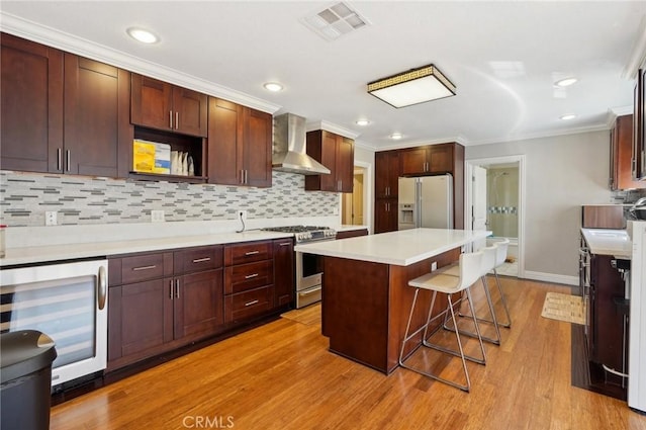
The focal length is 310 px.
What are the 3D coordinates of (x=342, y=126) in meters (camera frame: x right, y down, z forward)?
(0.28, -1.30, 4.60)

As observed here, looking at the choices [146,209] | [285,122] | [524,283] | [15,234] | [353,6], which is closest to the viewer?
[353,6]

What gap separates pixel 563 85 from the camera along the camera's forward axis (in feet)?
9.55

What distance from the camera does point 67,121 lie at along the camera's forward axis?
7.17 feet

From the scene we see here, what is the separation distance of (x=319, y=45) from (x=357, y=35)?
28 cm

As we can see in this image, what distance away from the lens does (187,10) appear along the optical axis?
1855 millimetres

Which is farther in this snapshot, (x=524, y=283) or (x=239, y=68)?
(x=524, y=283)

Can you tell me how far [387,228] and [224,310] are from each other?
3790 mm

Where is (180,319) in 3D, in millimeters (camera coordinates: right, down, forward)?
(-1142, 835, 2501)

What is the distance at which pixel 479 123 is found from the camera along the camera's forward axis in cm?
432

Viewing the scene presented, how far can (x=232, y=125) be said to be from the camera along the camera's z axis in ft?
10.5

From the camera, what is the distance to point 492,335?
112 inches

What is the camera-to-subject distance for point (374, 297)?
7.25ft

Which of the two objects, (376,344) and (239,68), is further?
(239,68)

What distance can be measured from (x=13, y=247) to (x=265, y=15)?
7.46 feet

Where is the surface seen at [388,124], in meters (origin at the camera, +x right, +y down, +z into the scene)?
(0.94, -1.28, 4.43)

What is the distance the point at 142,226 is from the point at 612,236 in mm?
4570

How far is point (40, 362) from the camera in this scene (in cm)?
114

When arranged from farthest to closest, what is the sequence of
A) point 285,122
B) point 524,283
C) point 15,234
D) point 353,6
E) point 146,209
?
point 524,283
point 285,122
point 146,209
point 15,234
point 353,6

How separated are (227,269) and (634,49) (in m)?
3.53

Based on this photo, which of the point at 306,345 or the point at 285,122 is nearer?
the point at 306,345

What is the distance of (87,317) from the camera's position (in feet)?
6.65

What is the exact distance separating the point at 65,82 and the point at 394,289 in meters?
2.71
